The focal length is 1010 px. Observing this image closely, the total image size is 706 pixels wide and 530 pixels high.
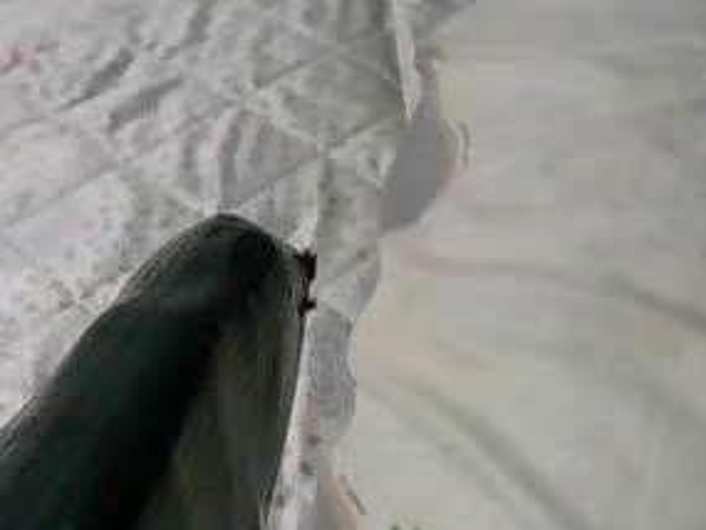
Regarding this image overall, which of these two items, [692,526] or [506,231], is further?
[506,231]

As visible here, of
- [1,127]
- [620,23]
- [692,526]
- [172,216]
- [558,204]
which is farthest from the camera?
[1,127]

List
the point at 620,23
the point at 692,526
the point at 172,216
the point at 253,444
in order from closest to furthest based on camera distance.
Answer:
1. the point at 253,444
2. the point at 692,526
3. the point at 620,23
4. the point at 172,216

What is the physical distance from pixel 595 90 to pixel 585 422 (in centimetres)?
17.2

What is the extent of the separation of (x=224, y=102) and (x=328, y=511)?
14.22 inches

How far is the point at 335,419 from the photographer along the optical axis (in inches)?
21.64

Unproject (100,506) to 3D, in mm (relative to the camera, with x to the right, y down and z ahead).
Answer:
(-15, 14, 64)

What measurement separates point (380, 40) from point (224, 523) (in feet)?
2.447

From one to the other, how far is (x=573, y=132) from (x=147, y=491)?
381 millimetres

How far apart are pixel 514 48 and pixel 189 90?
0.346 metres

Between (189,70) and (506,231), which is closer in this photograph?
(506,231)

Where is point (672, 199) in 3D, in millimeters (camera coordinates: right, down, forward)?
(122, -25, 374)

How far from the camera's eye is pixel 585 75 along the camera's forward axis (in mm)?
450

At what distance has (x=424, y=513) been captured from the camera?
34.6 cm

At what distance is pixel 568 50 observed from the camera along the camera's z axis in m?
0.472

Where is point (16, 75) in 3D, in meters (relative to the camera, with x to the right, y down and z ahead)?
(-0.257, -0.148, 0.833)

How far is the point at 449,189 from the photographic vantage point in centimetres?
45.3

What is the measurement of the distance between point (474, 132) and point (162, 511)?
41.7 centimetres

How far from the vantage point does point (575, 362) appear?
1.126 feet

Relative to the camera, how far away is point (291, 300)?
0.101m

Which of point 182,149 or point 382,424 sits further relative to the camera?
point 182,149

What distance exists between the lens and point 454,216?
435 mm

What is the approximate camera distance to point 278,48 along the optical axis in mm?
811
